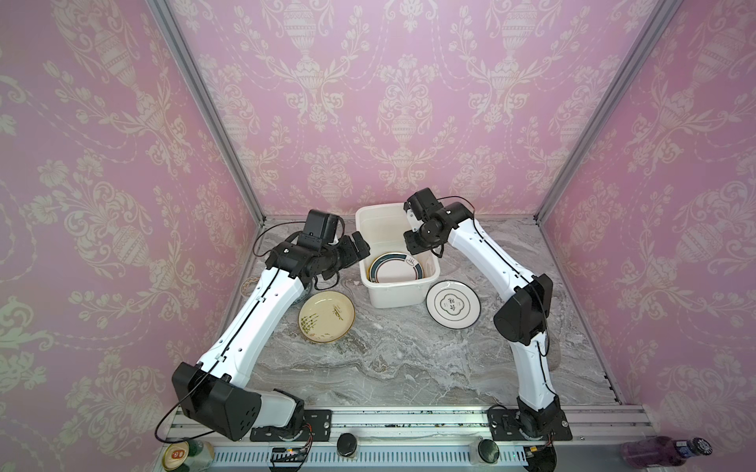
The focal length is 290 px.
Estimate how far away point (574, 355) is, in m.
0.871
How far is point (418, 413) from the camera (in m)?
0.789
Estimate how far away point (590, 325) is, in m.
0.981
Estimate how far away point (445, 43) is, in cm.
78.3
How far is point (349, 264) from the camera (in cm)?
67.4
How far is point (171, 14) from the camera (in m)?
0.722
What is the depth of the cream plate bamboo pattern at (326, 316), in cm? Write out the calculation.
True size ≈ 19.3 cm
Edges: (296, 316), (356, 316)
Apparent size = 356 - 296 = 60 px
Distance = focal length × true size / apparent size = 290 × 19.3 / 60 = 93.3 cm
